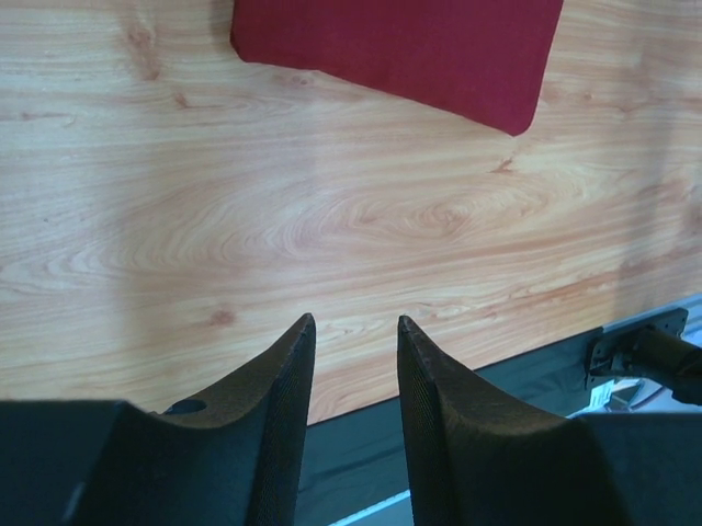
please estimate depth for the point at (451, 226)
[metres] Number only. -> 0.365
please estimate depth for the point at (250, 430)
[metres] Number only. -> 0.060
please estimate depth for the point at (324, 167)
[metres] Number only. -> 0.297
please estimate depth for the point at (457, 352)
[metres] Number only. -> 0.417
